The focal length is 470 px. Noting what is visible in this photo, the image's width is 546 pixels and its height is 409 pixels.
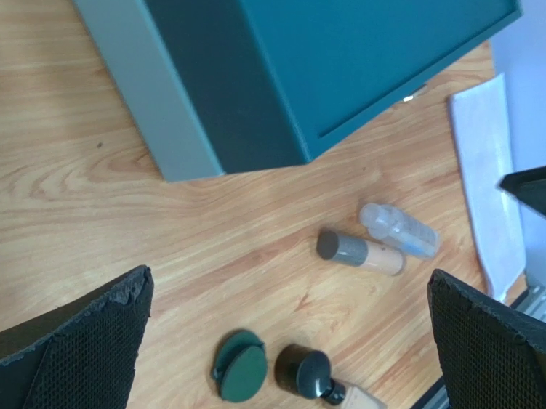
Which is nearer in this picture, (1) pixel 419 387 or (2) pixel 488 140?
(1) pixel 419 387

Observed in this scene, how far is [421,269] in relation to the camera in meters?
0.60

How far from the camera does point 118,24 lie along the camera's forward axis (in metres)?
0.31

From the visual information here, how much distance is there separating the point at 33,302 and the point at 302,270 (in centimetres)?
24.1

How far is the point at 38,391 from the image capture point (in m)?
0.08

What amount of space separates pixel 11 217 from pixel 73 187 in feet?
0.14

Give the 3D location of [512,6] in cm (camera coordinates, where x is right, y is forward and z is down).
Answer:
(22.0, 42.8, -18.2)

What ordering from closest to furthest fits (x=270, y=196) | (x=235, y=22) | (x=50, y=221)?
(x=235, y=22)
(x=50, y=221)
(x=270, y=196)

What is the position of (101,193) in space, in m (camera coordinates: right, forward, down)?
(-0.122, 0.341, -0.008)

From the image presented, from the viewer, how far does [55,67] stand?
32.6 cm

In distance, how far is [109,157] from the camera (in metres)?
0.35

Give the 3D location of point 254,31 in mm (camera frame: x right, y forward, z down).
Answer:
(-9, 242, -88)

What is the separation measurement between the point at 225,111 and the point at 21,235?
154 mm

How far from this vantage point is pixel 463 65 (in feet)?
2.24

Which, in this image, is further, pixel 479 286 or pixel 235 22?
pixel 479 286

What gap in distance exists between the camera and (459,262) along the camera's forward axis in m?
0.66

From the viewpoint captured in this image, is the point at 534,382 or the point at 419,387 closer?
the point at 534,382

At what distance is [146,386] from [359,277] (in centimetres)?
25.9

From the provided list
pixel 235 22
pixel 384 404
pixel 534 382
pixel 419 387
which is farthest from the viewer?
pixel 419 387

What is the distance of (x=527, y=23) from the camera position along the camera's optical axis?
731 mm

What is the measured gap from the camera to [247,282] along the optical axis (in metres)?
0.42

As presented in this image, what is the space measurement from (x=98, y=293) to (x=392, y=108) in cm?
50.6

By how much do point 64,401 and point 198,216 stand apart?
302mm
